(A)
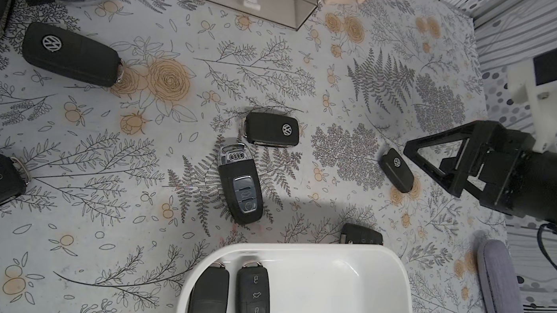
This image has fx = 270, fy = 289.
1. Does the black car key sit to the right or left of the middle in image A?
left
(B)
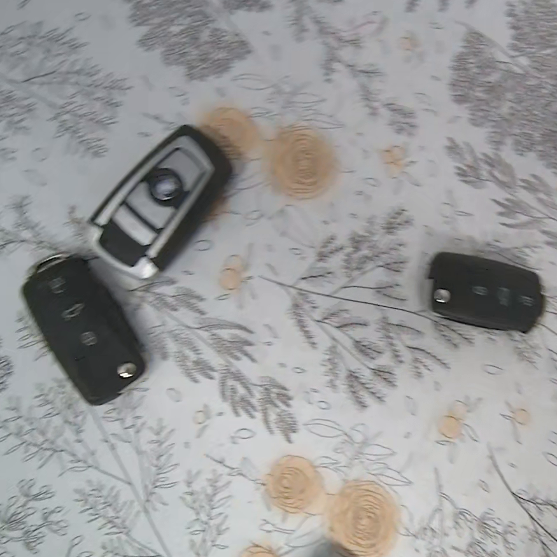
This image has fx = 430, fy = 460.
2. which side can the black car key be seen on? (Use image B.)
right
